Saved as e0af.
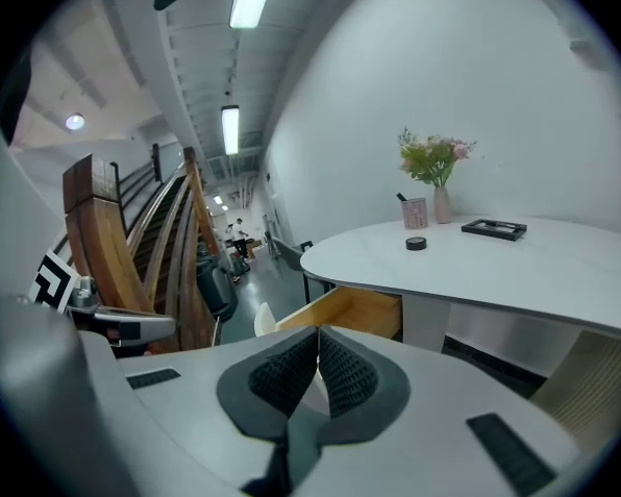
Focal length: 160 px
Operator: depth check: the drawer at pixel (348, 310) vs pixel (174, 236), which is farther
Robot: Looks like pixel (174, 236).
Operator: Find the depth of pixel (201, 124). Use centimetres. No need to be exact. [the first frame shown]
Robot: Approximately 178 centimeters.
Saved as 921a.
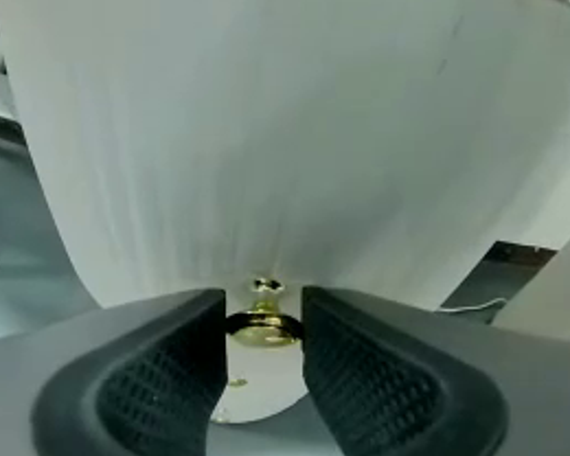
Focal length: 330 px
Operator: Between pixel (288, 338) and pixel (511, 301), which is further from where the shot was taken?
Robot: The farther one is pixel (511, 301).
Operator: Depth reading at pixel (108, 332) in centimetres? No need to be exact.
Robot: Looks like 7 centimeters.
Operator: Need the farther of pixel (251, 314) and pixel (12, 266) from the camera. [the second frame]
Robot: Pixel (12, 266), it's more distant.
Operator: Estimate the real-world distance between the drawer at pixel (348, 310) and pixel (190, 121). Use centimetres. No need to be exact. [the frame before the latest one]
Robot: 299 centimeters
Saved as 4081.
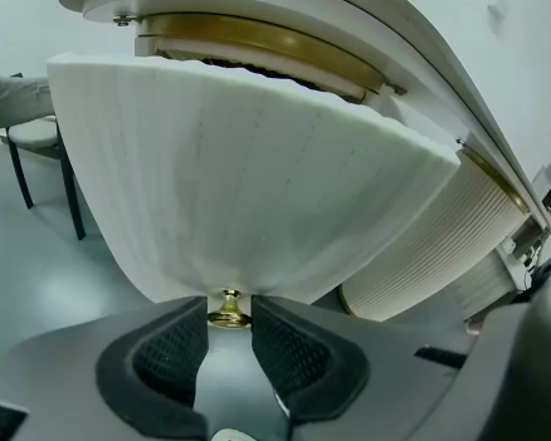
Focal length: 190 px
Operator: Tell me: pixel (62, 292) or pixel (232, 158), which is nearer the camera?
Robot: I'd say pixel (232, 158).
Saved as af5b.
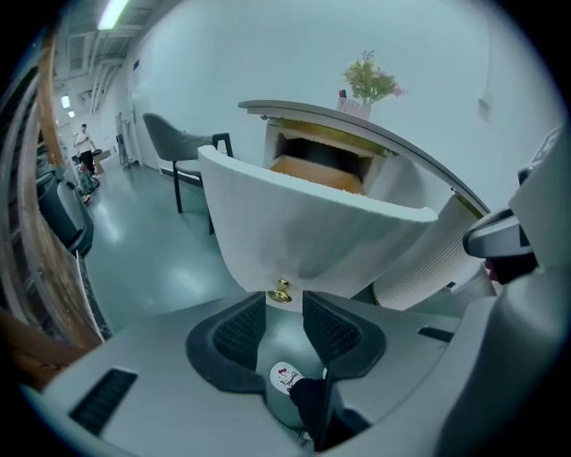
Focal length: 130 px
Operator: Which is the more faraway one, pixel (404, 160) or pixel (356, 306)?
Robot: Pixel (404, 160) is further.
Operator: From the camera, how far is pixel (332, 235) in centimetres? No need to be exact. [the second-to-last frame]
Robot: Approximately 9 centimeters.
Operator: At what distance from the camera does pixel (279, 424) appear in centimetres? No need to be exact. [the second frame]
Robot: Roughly 63 centimeters.
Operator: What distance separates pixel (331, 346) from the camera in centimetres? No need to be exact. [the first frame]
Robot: The camera is 9 centimeters from pixel (331, 346).
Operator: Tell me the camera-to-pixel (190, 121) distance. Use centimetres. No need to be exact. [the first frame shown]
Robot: It's 161 centimeters away.
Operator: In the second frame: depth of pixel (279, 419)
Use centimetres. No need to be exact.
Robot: The camera is 63 centimeters from pixel (279, 419).
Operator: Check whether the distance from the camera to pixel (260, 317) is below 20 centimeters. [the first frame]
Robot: no
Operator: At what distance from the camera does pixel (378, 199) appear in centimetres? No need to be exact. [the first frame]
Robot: Roughly 89 centimeters from the viewpoint.
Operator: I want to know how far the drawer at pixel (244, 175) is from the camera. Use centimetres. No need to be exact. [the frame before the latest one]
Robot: 7 centimeters, roughly.
